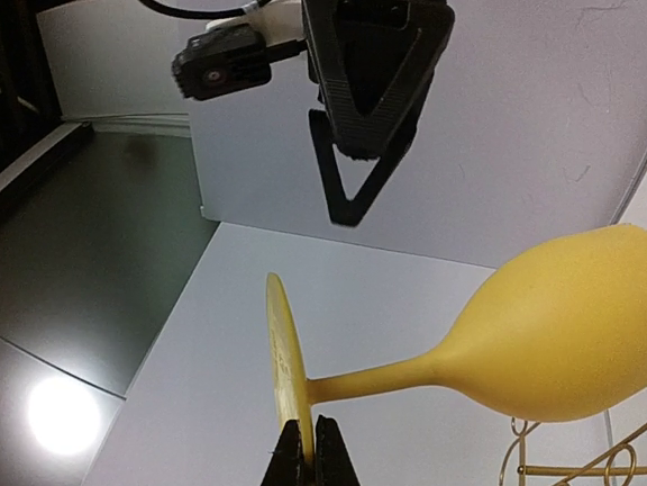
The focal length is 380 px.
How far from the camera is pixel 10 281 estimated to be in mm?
824

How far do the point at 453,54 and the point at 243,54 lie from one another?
534 mm

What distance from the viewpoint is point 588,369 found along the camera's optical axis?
9.7cm

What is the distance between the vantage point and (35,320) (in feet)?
2.459

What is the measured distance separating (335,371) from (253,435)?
0.188 meters

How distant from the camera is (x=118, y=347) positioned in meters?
0.725

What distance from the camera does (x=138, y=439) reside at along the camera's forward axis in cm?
55.1

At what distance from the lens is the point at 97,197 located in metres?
1.100

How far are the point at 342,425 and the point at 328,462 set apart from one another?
0.584m

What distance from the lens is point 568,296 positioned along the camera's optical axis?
0.106 metres

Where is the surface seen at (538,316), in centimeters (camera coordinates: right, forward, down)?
(6.9, 10.8, 2.4)

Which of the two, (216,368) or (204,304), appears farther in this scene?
(204,304)

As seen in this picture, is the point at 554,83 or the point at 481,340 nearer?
the point at 481,340

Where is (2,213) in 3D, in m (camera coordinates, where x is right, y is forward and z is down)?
(-1.151, 1.035, -0.103)

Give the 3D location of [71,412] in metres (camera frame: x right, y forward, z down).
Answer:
(-0.504, 0.602, 0.343)

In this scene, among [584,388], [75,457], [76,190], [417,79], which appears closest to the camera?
[584,388]

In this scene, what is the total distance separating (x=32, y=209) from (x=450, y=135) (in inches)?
51.40

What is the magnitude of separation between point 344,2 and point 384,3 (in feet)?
0.066

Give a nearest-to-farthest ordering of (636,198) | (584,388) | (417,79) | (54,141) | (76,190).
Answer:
(584,388), (417,79), (636,198), (76,190), (54,141)

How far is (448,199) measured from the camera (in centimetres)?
78.3

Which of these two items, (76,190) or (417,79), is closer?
(417,79)

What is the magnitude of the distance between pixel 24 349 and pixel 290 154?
2.550 feet

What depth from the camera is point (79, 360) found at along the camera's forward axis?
0.690 meters
